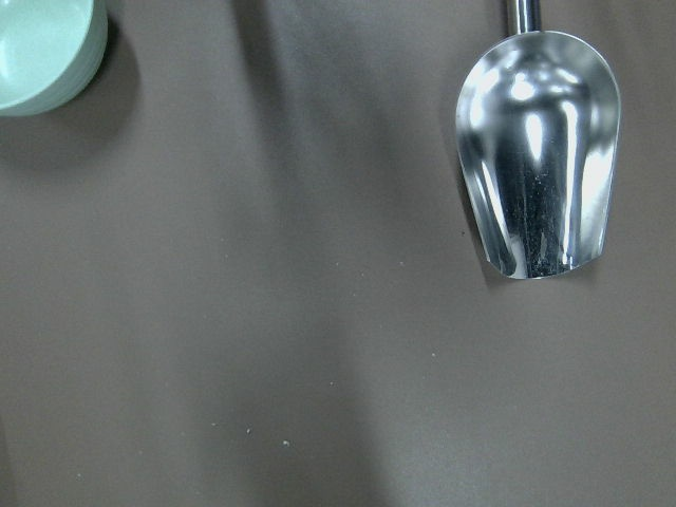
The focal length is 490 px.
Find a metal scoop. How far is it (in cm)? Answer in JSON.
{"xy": [539, 118], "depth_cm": 29.2}
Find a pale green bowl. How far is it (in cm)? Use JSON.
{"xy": [53, 39], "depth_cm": 35.8}
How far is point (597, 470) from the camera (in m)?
0.306
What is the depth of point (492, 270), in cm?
32.1
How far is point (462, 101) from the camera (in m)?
0.292
